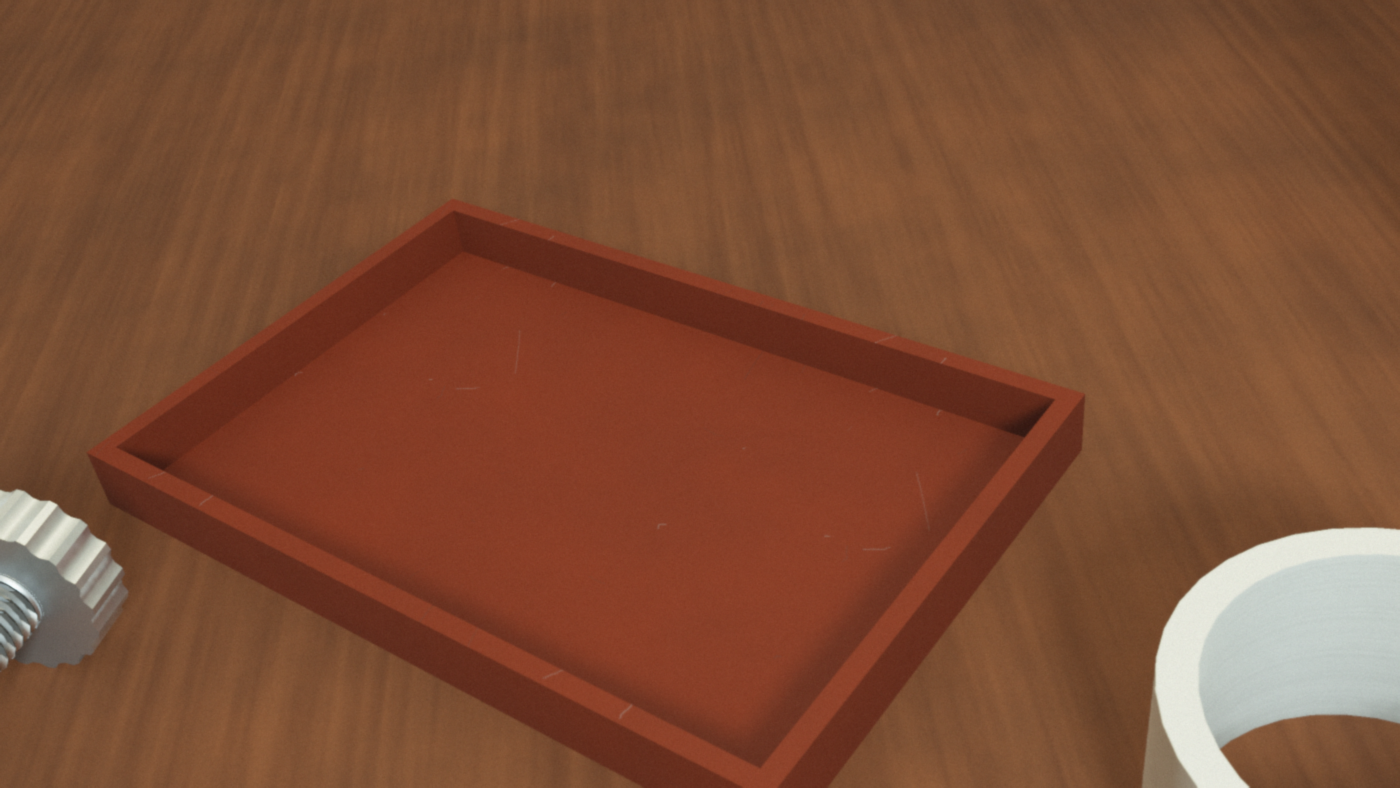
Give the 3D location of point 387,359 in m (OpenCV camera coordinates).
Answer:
(-0.096, -0.011, 0.472)

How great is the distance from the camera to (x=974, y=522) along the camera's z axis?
365 mm

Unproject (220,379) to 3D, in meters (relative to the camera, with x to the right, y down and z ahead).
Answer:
(-0.139, -0.004, 0.447)

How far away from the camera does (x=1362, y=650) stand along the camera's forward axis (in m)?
0.321

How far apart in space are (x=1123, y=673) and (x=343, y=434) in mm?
227

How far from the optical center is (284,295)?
0.513 meters

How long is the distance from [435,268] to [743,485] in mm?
155

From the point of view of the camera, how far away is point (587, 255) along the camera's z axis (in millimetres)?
479

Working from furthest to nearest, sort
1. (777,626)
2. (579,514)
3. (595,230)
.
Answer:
(595,230) > (579,514) > (777,626)

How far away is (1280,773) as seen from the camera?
32.3 cm

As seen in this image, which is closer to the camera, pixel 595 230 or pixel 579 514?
pixel 579 514

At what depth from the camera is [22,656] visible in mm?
386

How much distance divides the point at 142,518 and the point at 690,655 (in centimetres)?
16.7

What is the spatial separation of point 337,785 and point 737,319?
17.9 cm

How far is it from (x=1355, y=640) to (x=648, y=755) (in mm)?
149

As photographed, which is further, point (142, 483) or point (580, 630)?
point (142, 483)

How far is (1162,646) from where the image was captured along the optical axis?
0.956 feet

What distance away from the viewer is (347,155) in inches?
23.12

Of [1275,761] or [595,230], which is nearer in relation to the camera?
[1275,761]

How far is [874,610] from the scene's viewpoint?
368 millimetres

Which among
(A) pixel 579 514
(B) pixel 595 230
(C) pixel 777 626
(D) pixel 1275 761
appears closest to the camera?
(D) pixel 1275 761

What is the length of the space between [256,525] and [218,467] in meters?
0.054

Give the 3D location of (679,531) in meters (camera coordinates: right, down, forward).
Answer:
(-0.005, 0.035, 0.397)
